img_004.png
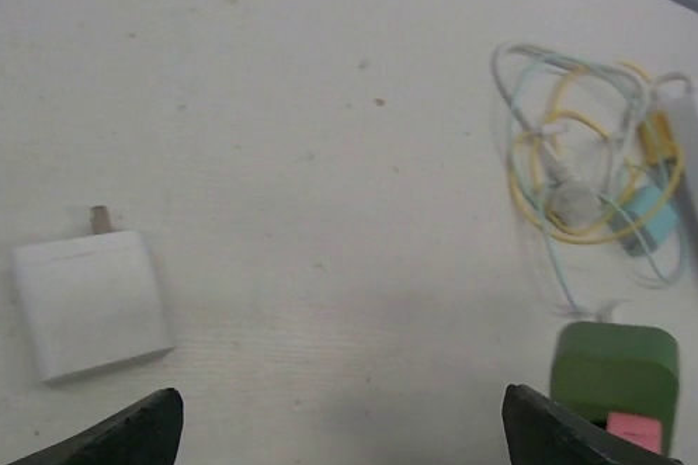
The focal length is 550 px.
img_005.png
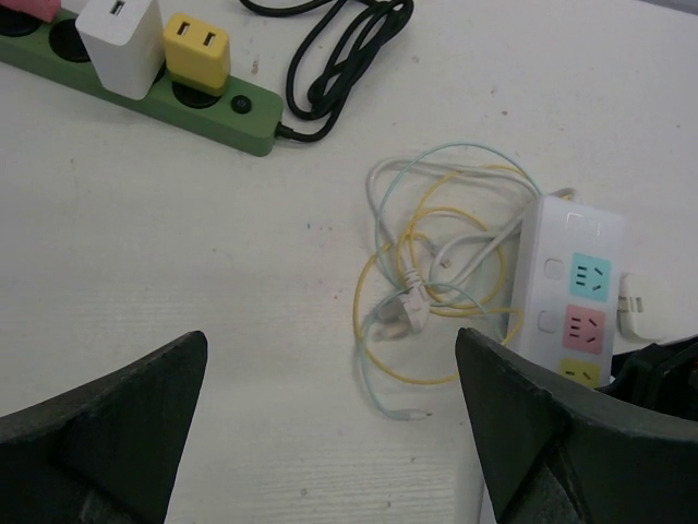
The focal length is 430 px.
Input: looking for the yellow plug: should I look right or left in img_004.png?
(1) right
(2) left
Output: (1)
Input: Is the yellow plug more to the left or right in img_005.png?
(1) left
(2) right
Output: (1)
